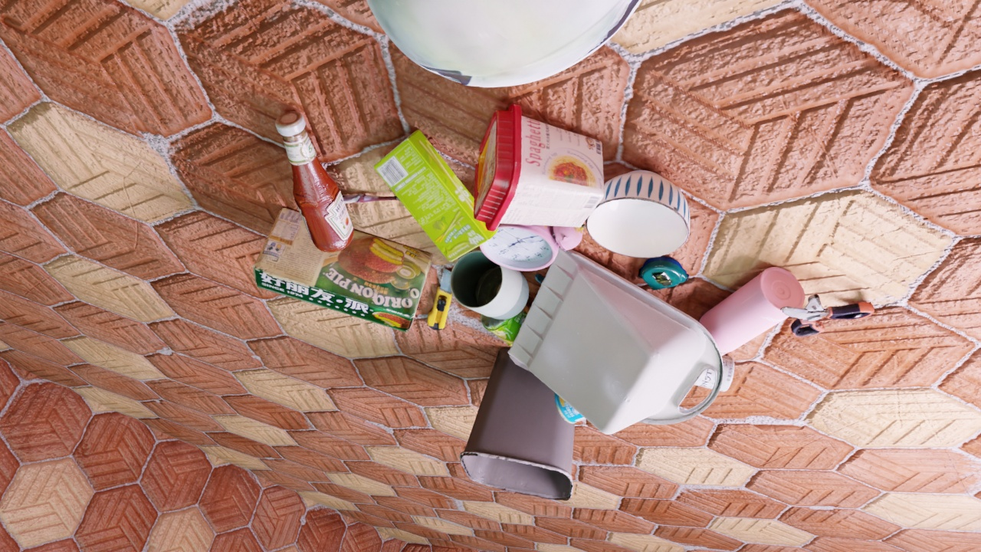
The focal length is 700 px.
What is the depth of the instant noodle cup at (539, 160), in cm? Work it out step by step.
Endpoints: (475, 180), (604, 180)
Physical span ≈ 14.3 cm
Span in pixels = 604 - 475 = 129 px
Depth = focal length × physical span / span in pixels = 700 × 14.3 / 129 = 77.6 cm
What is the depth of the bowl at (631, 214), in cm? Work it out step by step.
Endpoints: (586, 222), (690, 222)
Physical span ≈ 12.0 cm
Span in pixels = 690 - 586 = 104 px
Depth = focal length × physical span / span in pixels = 700 × 12.0 / 104 = 80.8 cm
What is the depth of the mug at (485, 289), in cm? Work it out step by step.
Endpoints: (452, 268), (525, 306)
Physical span ≈ 11.8 cm
Span in pixels = √((525 - 452)² + (306 - 268)²) = 82 px
Depth = focal length × physical span / span in pixels = 700 × 11.8 / 82 = 100.7 cm
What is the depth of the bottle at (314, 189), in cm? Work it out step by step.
Endpoints: (283, 114), (342, 249)
Physical span ≈ 19.2 cm
Span in pixels = √((342 - 283)² + (249 - 114)²) = 147 px
Depth = focal length × physical span / span in pixels = 700 × 19.2 / 147 = 91.4 cm
